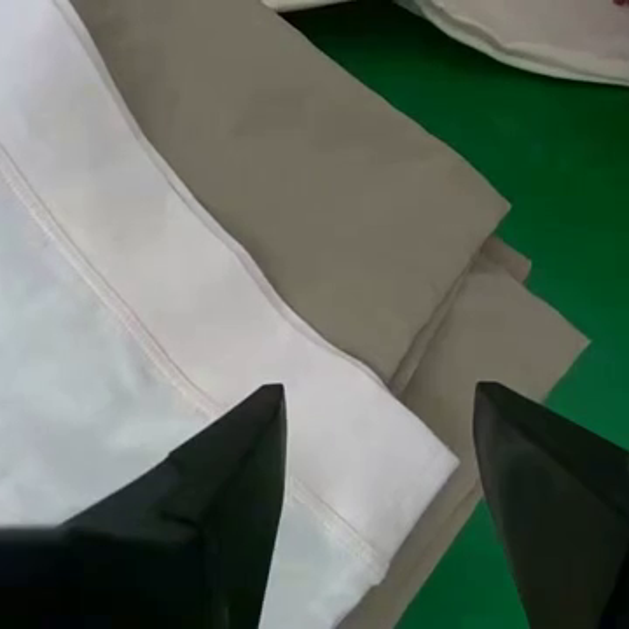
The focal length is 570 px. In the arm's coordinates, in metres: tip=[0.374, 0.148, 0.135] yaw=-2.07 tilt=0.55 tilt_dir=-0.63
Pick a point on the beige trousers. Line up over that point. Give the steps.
Beige trousers: pixel (299, 193)
Going straight down, the gripper lands at: (346, 416)
Offset right in the image: about -0.017 m
Offset up in the image: about 0.081 m
Image right, in the arm's axes = (cos(yaw), sin(yaw)) = (cos(-2.07), sin(-2.07)) = (-0.479, -0.878)
Image up, in the arm's axes = (-sin(yaw), cos(yaw)) = (0.878, -0.479)
Move = offset right * image right + offset up * image up = -0.017 * (-0.479, -0.878) + 0.081 * (0.878, -0.479) = (0.079, -0.024) m
Target = tip + move = (0.374, 0.148) + (0.079, -0.024) = (0.453, 0.124) m
Length of the move = sqrt(0.079^2 + (-0.024)^2) = 0.083 m
Already lined up (within 0.02 m)? 0.083 >= 0.02, so no
